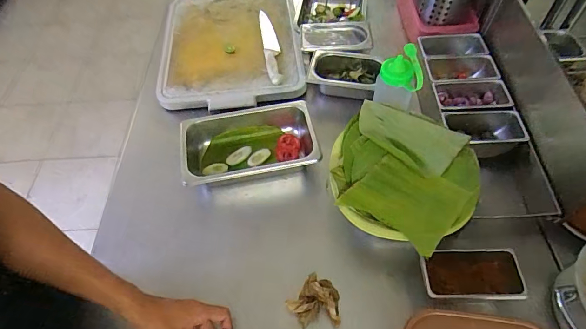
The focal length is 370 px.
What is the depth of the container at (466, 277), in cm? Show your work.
Edges: (422, 274), (522, 274)
Real span parallel to the image plane ≈ 15.1 cm
Span in pixels = 522 - 422 = 100 px
Depth = focal length × real span / span in pixels = 370 × 15.1 / 100 = 55.9 cm
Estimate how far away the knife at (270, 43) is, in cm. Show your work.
Edges: (263, 11), (275, 85)
Real span parallel to the image plane ≈ 18.6 cm
Span in pixels = √((275 - 263)² + (85 - 11)²) = 75 px
Depth = focal length × real span / span in pixels = 370 × 18.6 / 75 = 91.8 cm
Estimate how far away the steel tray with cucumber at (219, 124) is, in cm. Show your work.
Edges: (179, 154), (314, 131)
Real span parallel to the image plane ≈ 27.8 cm
Span in pixels = √((314 - 179)² + (154 - 131)²) = 137 px
Depth = focal length × real span / span in pixels = 370 × 27.8 / 137 = 75.1 cm
